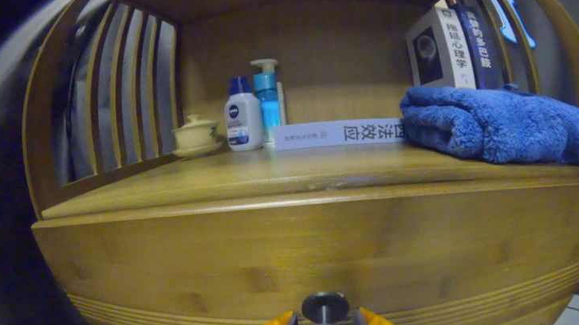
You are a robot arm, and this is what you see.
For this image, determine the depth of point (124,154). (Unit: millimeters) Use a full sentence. The distance from the camera to point (124,154) is 332 millimeters.
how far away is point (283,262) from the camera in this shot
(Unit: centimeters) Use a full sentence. Point (283,262) has a depth from the camera of 12.6 centimeters.
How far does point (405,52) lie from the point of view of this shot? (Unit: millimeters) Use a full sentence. Relative to the camera, point (405,52) sits at a depth of 452 millimeters.
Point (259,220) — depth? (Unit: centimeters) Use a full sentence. Point (259,220) has a depth from the camera of 12.6 centimeters.
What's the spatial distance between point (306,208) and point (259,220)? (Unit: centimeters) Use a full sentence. The estimated distance from point (259,220) to point (306,208) is 2.4 centimeters.
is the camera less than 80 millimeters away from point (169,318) no
